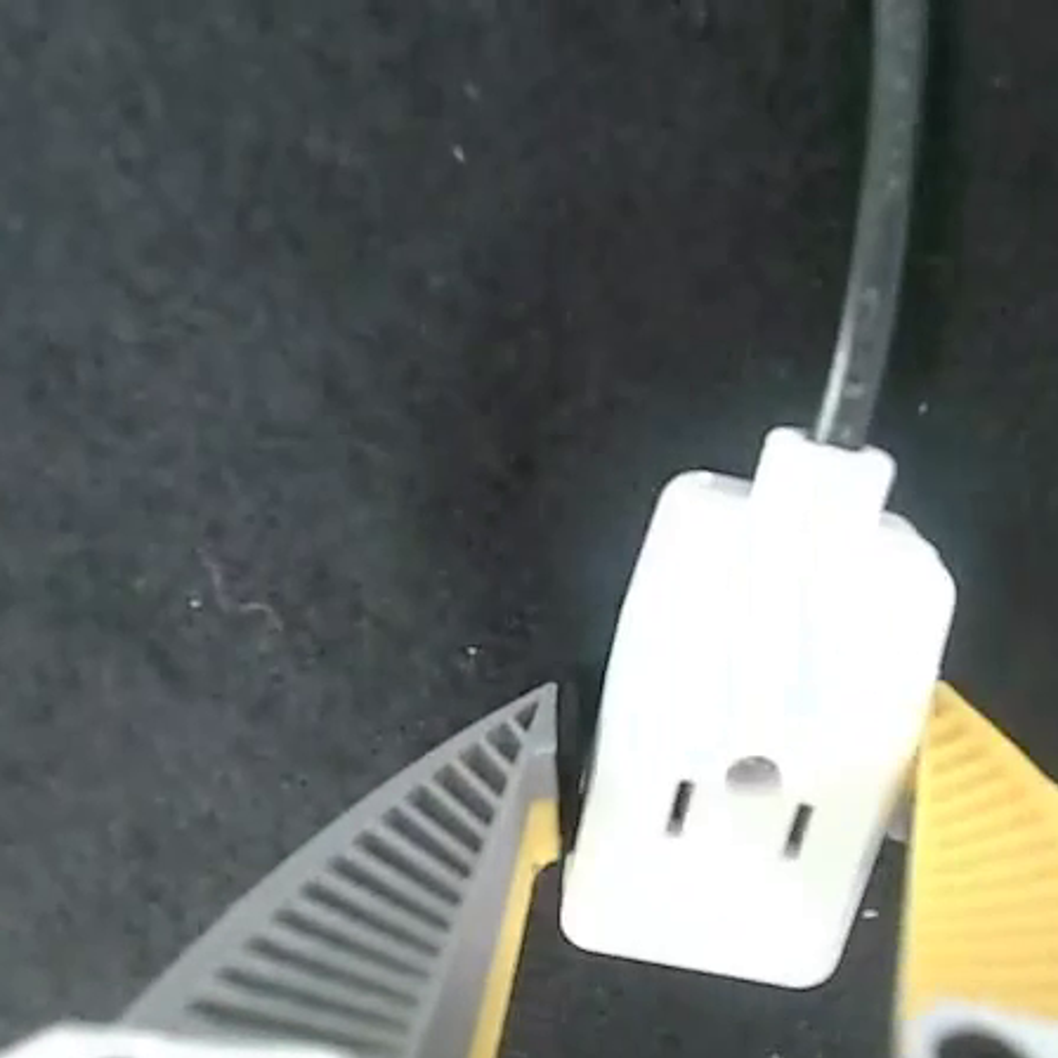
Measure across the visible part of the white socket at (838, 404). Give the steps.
True span: about 8.9 cm
Edge pixels: (697, 968), (920, 77)
Span in pixels = sqrt((920 - 697)^2 + (968 - 77)^2) = 918 px
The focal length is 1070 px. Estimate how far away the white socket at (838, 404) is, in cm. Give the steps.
Distance from the camera = focal length * true span / span in pixels = 1070 * 8.9 / 918 = 10.4 cm
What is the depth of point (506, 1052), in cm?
14.3
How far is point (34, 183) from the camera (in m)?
0.100
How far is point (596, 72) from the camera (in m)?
0.097
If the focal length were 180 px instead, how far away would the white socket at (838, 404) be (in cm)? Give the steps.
Distance from the camera = focal length * true span / span in pixels = 180 * 8.9 / 918 = 1.7 cm
